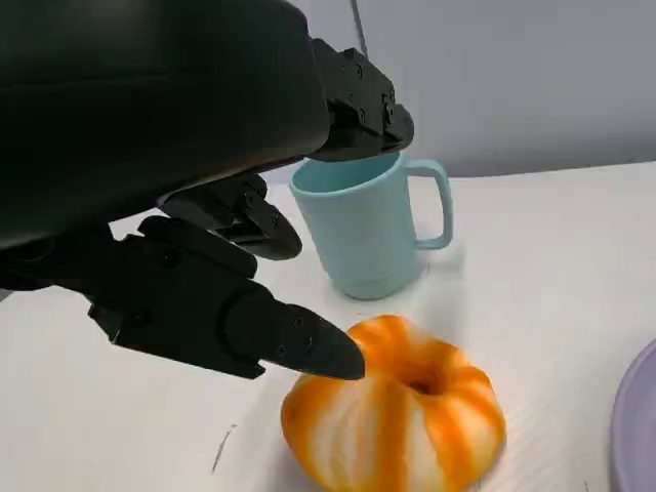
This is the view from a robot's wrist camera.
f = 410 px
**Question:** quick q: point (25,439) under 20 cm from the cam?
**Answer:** no

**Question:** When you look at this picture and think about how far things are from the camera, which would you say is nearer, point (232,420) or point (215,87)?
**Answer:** point (215,87)

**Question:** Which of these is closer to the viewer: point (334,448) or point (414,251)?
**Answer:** point (334,448)

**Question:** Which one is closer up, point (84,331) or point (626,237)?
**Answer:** point (626,237)

